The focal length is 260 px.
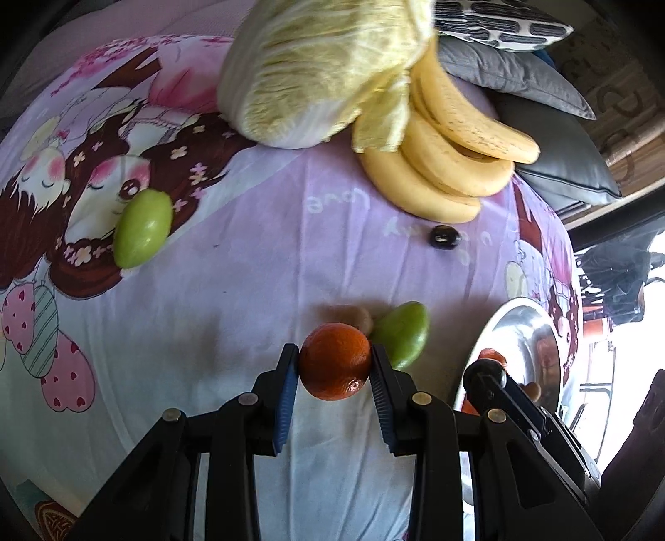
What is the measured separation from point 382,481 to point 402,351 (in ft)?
0.357

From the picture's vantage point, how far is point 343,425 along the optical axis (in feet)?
0.510

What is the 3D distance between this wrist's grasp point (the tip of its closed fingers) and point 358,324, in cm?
3.4

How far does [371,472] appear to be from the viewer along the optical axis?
0.151 m

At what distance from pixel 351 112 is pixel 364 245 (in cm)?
9.7

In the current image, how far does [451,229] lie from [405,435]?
184mm

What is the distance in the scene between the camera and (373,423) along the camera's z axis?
0.162m

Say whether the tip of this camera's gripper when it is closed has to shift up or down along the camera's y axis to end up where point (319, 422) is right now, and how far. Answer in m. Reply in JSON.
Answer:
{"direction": "down", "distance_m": 0.055}

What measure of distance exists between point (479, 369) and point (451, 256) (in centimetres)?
12.4

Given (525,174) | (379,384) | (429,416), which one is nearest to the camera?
(429,416)

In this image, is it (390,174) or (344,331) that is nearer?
(344,331)

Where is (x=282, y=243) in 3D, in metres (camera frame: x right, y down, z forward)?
(-0.033, -0.029, 0.168)

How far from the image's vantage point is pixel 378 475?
15.2 centimetres

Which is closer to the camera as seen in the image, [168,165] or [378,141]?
[378,141]

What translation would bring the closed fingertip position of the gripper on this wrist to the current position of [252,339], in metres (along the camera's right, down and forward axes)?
(-0.048, -0.002, 0.019)

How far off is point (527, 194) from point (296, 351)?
45.2cm

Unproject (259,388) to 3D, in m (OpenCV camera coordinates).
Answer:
(-0.026, 0.037, 0.084)

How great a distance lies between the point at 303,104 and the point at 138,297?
0.514 feet

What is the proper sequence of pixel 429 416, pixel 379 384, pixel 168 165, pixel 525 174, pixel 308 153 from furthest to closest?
pixel 525 174 → pixel 308 153 → pixel 168 165 → pixel 379 384 → pixel 429 416

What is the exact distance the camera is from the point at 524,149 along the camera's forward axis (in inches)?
6.40

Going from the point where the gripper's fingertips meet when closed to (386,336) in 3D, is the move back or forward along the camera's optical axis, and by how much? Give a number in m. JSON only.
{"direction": "forward", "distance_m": 0.027}

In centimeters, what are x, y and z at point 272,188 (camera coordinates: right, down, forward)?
(-4.3, -7.1, 17.3)

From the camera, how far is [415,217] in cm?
21.6

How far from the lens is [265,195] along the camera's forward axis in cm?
17.1

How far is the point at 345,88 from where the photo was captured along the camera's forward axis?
0.106 metres

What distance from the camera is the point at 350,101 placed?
0.391ft

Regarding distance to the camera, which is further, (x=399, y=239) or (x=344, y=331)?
(x=399, y=239)
